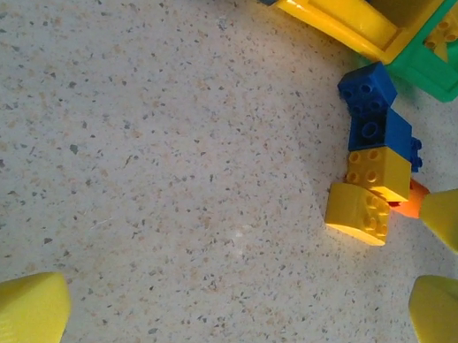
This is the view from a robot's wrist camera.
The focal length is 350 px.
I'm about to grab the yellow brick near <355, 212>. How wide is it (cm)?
Approx. 3.4 cm
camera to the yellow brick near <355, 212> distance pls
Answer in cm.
Approx. 24.4 cm
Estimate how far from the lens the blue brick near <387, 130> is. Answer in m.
Approx. 0.256 m
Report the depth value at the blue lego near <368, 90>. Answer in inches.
Approx. 10.2 in
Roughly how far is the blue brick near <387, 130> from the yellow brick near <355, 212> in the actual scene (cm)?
Approx. 6.7 cm
